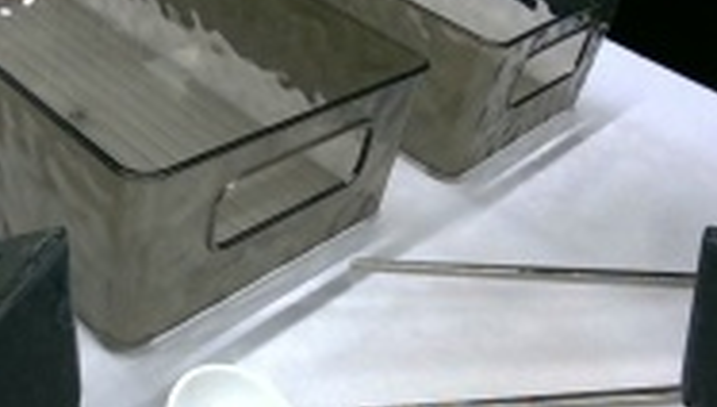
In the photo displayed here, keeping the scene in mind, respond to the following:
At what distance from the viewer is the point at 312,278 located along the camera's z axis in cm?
33.4

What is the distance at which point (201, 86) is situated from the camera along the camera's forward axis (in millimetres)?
428

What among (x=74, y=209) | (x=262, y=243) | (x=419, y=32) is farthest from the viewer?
(x=419, y=32)

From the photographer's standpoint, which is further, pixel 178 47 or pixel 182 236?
pixel 178 47

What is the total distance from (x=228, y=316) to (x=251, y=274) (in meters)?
0.019

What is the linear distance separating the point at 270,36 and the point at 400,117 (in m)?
0.088

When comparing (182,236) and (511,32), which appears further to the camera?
(511,32)

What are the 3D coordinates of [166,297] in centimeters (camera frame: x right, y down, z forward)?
(-6.5, 3.2, 27.8)

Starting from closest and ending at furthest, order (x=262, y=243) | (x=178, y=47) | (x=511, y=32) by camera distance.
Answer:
(x=262, y=243) < (x=178, y=47) < (x=511, y=32)

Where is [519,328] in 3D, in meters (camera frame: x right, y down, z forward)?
(0.064, 0.050, 0.339)

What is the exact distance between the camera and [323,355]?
30.2cm

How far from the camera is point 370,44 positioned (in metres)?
0.355

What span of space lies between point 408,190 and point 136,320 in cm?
16.7

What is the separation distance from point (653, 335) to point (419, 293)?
102 millimetres

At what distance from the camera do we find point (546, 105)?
18.48 inches

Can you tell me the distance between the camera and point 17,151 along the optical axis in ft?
0.889

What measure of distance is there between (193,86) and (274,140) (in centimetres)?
16.8

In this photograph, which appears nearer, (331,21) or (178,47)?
(331,21)

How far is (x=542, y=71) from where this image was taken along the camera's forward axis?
1.417 feet

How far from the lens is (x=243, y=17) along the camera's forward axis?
396 mm

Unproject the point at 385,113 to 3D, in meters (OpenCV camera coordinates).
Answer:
(0.010, -0.035, 0.325)

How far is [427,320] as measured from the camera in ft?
1.084

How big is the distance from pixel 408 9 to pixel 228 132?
0.337 feet
